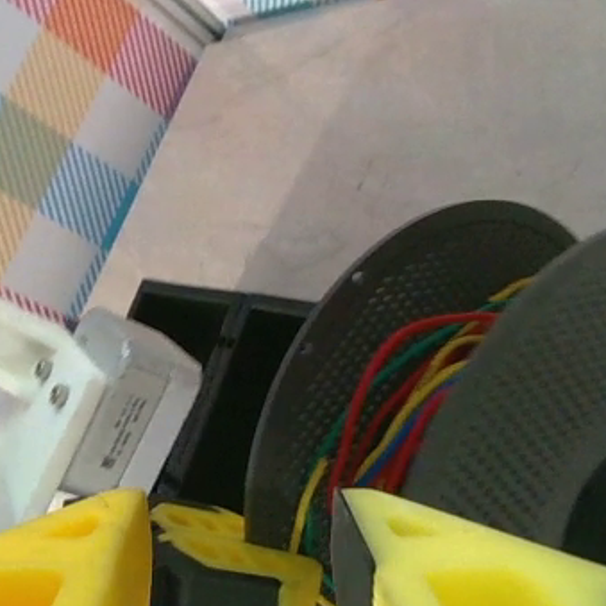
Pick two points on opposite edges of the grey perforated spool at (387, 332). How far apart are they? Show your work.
Physical size: about 13.5 cm
Edge pixels: (247, 481), (510, 203)
Size in pixels = sqrt((510 - 247)^2 + (481 - 203)^2) = 383 px
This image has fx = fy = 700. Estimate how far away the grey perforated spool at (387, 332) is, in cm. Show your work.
Distance = focal length * physical size / size in pixels = 700 * 13.5 / 383 = 24.7 cm
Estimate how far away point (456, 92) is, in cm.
50.6
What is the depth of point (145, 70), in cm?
82.2
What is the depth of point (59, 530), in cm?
7.9
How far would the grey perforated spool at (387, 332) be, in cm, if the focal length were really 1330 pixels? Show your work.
Distance = focal length * physical size / size in pixels = 1330 * 13.5 / 383 = 46.9 cm
